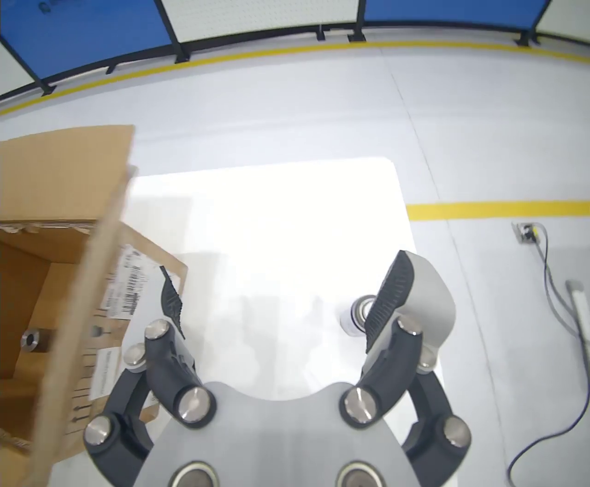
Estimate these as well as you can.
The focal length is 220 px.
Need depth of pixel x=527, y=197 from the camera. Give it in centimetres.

Approximately 106.3 cm.

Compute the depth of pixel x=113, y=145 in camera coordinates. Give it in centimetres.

Approximately 25.3 cm.

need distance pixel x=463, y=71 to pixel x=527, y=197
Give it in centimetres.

Approximately 110.6 cm.

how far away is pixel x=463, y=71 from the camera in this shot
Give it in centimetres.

Approximately 145.9 cm.

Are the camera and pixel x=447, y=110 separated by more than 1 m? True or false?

True.

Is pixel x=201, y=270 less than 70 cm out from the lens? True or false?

True.

